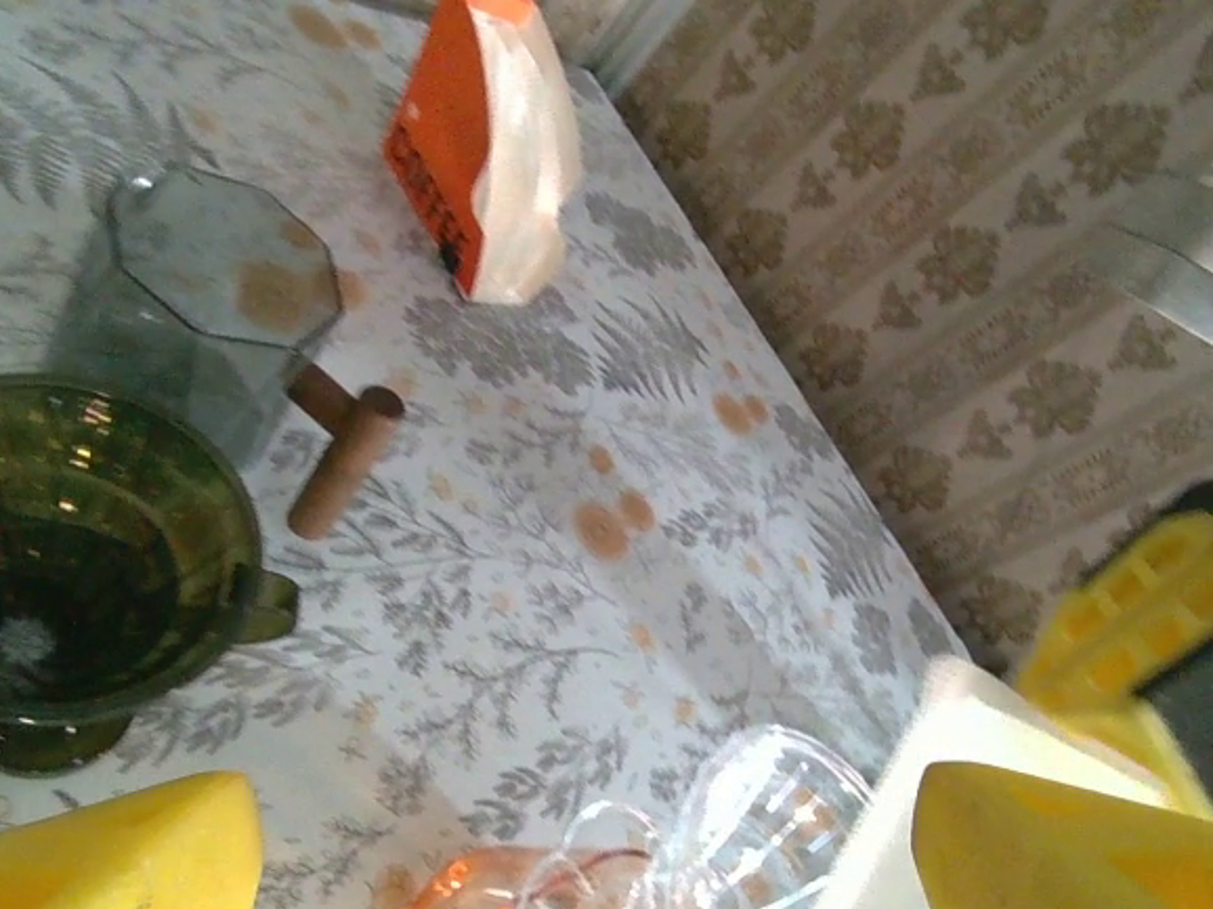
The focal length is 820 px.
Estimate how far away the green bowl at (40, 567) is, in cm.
26.4
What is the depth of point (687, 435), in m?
0.60
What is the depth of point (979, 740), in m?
0.18
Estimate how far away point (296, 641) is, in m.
0.34
